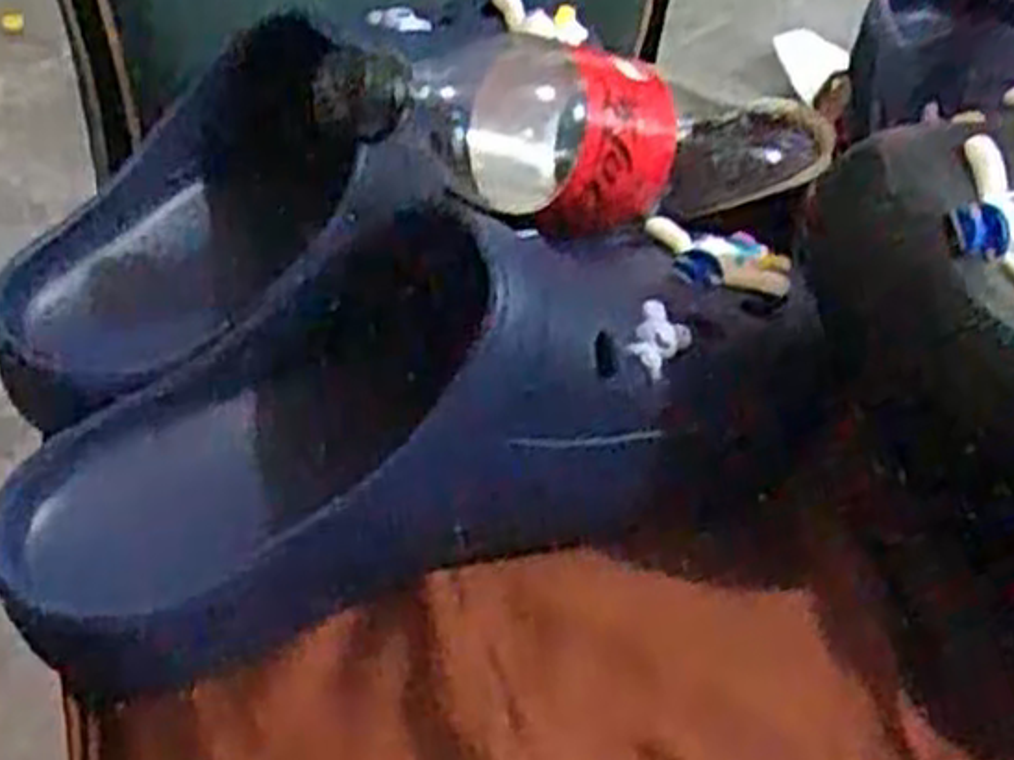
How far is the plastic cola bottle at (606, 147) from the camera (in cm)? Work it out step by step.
Edges: (322, 59), (803, 187)
True size ≈ 19.0 cm
Size in pixels = sqrt((803 - 322)^2 + (187 - 59)^2) = 498 px
Focal length ≈ 1350 px
Depth = focal length * true size / size in pixels = 1350 * 19.0 / 498 = 51.5 cm
